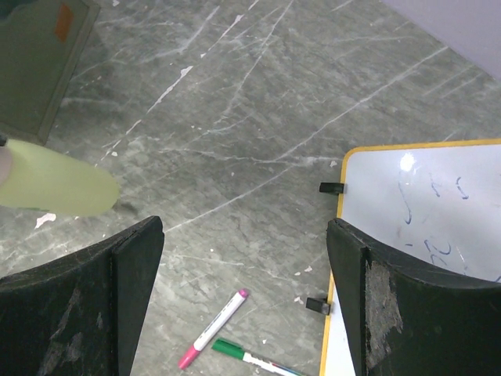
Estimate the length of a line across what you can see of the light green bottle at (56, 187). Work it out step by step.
Real span ≈ 5.8 cm
Endpoints: (53, 212), (61, 155)
Span in the image = sqrt((61 - 53)^2 + (212 - 155)^2) = 58 px
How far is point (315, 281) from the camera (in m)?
0.401
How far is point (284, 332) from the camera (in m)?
0.391
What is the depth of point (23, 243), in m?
0.432
